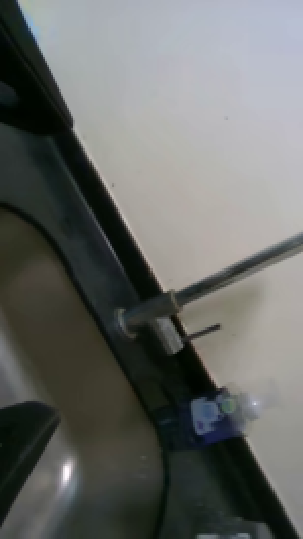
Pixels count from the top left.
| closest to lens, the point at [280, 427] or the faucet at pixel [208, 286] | the faucet at pixel [208, 286] |
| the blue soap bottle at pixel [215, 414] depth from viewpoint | 41.9 centimetres |
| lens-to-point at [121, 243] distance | 50.6 centimetres |
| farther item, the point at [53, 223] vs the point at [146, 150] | the point at [146, 150] |
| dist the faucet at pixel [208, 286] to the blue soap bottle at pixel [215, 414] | 20.3 centimetres |
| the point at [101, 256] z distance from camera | 46.6 centimetres |
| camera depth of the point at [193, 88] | 43.8 centimetres |
